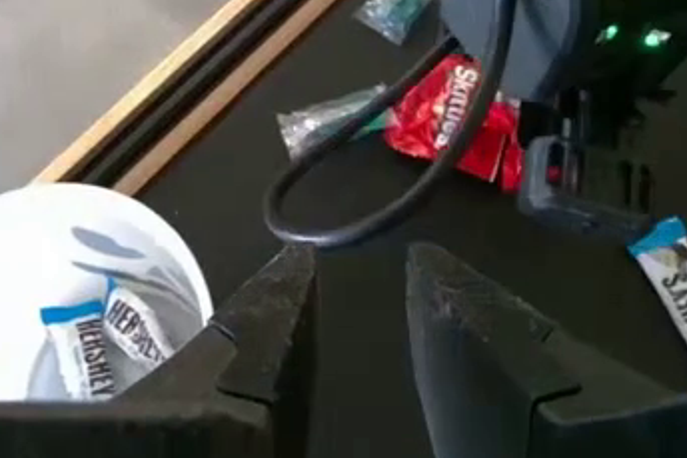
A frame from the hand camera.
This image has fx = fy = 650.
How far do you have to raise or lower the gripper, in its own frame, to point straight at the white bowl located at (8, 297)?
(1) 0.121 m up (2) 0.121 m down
2
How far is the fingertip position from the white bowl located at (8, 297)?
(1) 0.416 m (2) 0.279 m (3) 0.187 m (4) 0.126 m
2
